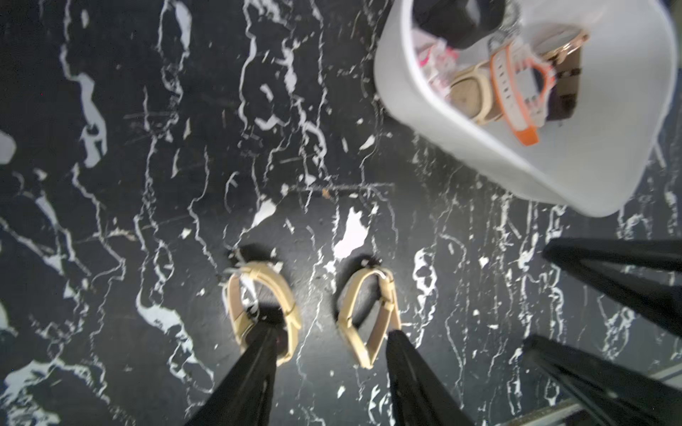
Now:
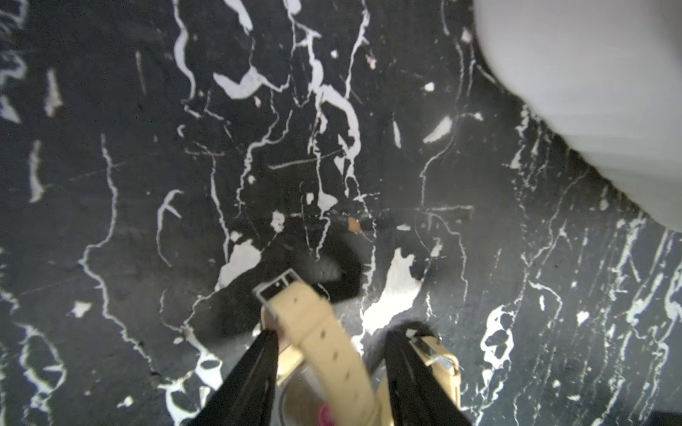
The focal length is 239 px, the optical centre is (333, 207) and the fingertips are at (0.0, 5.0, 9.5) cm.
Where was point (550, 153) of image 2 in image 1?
[436, 154]
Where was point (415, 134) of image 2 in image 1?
[355, 145]
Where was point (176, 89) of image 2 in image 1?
[238, 125]
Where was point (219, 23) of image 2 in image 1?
[258, 97]
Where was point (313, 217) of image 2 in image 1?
[302, 188]
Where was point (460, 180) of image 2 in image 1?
[384, 169]
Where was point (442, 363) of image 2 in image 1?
[380, 274]
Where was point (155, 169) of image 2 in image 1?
[227, 162]
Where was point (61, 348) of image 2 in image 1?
[173, 255]
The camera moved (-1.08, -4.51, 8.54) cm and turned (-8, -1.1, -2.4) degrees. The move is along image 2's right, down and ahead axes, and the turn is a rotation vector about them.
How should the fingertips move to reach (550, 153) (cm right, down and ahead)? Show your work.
Match in image 1: (436, 154)
Lens distortion: small
Corrected for the turn = (436, 154) rotated by (8, 1.1, 2.4) degrees = (449, 122)
Shift in x = 449 - 550 = -101 px
Pixels from centre = 449 - 333 = 116 px
Depth = (focal length * move right - pixels from centre * move ahead) / shift = (239 * (-1.08) - 116 * 8.54) / (-101) = (-258.12 - 990.64) / (-101) = -1248.76 / (-101) = 12.4 cm
Right of the camera: about 11.3 cm
Down from the camera: about -2.6 cm
Offset = (right, down, depth) - fingertips = (11.3, -2.6, 12.4) - (0.0, 5.0, 9.5) = (11.3, -7.6, 2.9) cm
Between the fingers? no
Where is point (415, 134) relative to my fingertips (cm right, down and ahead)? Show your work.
Match in image 1: (355, 145)
Lens distortion: small
Corrected for the turn = (355, 145) rotated by (8, 1.1, 2.4) degrees = (364, 109)
Shift in x = 364 - 415 = -51 px
Pixels from centre = 364 - 333 = 31 px
Depth = (focal length * move right - pixels from centre * move ahead) / shift = (239 * (-1.08) - 31 * 8.54) / (-51) = (-258.12 - 264.74) / (-51) = -522.86 / (-51) = 10.3 cm
Right of the camera = (x - centre x) * depth / focal length = (415 - 333) * 10.3 / 239 = 3.5 cm
Down from the camera = (y - centre y) * depth / focal length = (134 - 207) * 10.3 / 239 = -3.1 cm
Offset = (right, down, depth) - fingertips = (3.5, -3.1, 10.3) - (0.0, 5.0, 9.5) = (3.5, -8.1, 0.8) cm
Between the fingers? no
